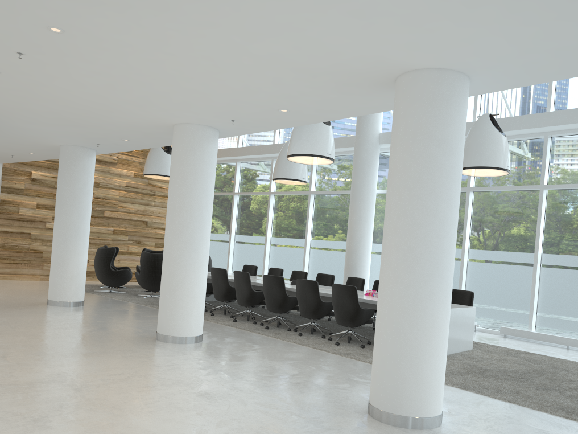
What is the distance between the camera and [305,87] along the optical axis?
206 inches

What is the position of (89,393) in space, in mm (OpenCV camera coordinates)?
(-1815, 1596, 4480)

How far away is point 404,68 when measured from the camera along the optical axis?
14.7 ft

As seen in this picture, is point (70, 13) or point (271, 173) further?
point (271, 173)

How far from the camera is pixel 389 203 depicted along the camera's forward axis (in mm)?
4580

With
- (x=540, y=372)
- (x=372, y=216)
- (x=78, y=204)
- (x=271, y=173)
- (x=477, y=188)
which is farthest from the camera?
(x=271, y=173)

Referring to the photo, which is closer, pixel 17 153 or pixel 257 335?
pixel 257 335

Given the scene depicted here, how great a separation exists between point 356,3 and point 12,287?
11.6 metres

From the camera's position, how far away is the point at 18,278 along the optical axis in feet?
45.1

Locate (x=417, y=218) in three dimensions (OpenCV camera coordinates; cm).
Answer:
(111, 1, 436)

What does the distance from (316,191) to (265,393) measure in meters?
10.1

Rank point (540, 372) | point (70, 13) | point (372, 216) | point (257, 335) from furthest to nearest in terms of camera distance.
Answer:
point (372, 216)
point (257, 335)
point (540, 372)
point (70, 13)

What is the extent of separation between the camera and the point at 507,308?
10.8m

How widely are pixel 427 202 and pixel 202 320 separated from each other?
4152 mm

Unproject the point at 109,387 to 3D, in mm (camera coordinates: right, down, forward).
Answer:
(-1713, 1619, 4717)

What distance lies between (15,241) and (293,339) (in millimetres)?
9545

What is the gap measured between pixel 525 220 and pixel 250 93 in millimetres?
7624

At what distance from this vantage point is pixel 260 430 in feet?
12.8

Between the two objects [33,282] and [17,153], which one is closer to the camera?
[17,153]

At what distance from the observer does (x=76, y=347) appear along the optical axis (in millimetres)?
6278

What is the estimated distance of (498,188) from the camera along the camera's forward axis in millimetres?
11048

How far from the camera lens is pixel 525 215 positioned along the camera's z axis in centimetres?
1074

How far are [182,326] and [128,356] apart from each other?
1.12m
